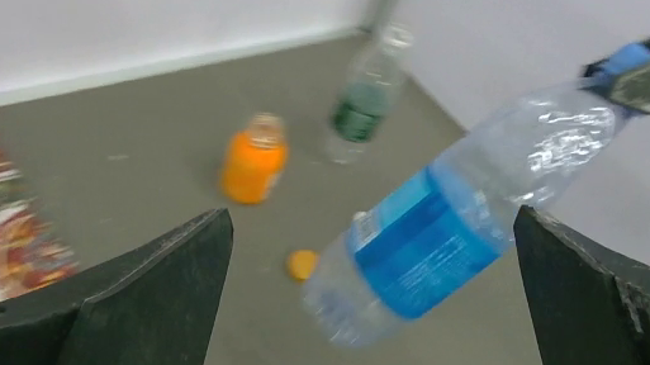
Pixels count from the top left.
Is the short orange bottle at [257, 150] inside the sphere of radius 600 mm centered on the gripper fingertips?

Yep

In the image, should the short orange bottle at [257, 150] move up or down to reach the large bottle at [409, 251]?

Down

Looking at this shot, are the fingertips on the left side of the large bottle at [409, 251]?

Yep

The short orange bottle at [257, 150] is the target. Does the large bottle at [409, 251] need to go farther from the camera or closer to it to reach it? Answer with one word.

Farther

